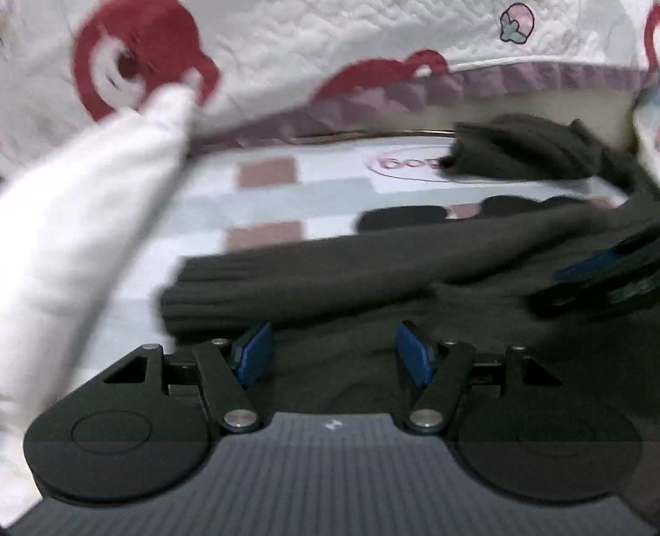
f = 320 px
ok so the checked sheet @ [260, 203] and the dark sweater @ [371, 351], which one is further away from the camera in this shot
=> The checked sheet, by depth.
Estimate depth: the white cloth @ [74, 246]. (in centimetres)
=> 18.0 cm from the camera.
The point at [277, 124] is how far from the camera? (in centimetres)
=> 38.9 cm from the camera.
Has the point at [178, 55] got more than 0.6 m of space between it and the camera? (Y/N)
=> N
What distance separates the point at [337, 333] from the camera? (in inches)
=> The camera is 6.7 in from the point at [337, 333].
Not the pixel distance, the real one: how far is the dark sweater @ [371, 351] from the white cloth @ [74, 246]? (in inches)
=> I'd say 8.7 in.
